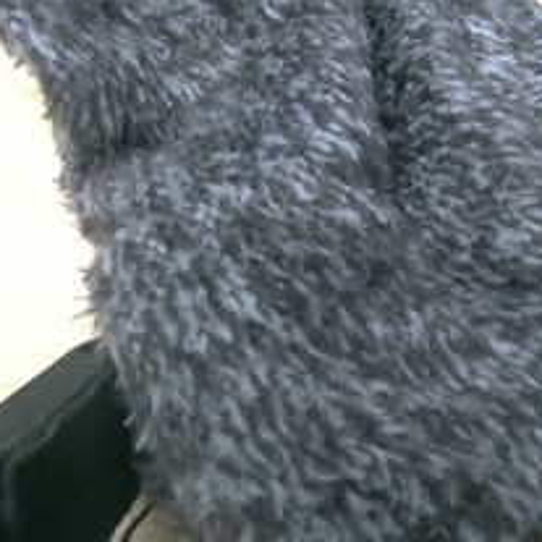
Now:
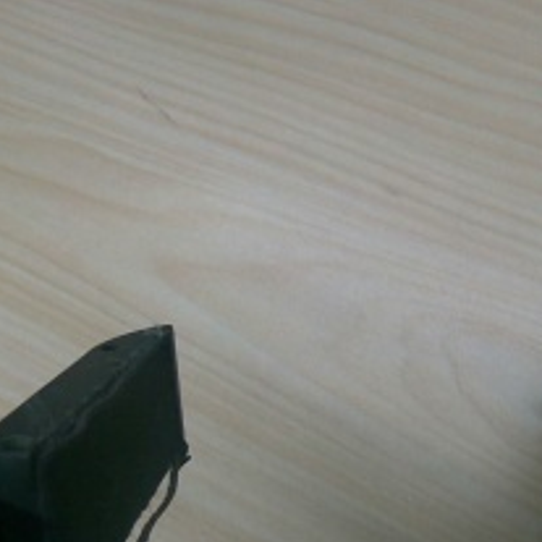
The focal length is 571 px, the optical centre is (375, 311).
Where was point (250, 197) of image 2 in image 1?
out of view
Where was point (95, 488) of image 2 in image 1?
on the gripper
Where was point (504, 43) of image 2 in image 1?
out of view
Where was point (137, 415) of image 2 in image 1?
on the gripper
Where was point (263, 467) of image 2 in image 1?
out of view
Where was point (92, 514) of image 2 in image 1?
on the gripper
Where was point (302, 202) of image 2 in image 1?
out of view
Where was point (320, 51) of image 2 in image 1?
out of view
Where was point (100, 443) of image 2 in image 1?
on the gripper
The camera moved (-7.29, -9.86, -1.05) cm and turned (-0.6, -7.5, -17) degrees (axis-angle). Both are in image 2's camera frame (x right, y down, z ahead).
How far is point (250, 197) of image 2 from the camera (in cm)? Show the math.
In image 1: out of view, so can't triangulate
Estimated depth ≈ 18.3 cm
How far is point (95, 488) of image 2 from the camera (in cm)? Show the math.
In image 1: it moves with the camera, so can't triangulate
Estimated depth ≈ 6.7 cm
